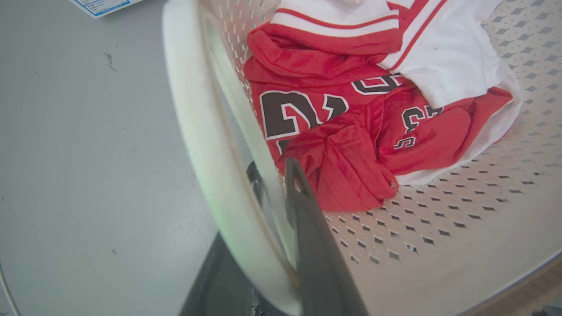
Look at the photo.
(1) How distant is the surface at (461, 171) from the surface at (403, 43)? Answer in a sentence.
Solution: distance from the surface at (403, 43) to the surface at (461, 171) is roughly 0.131 metres
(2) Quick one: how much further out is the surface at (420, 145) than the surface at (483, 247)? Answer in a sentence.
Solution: The surface at (420, 145) is farther from the camera than the surface at (483, 247) by 0.076 metres.
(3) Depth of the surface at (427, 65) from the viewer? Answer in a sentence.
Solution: The surface at (427, 65) is at a depth of 0.196 metres.
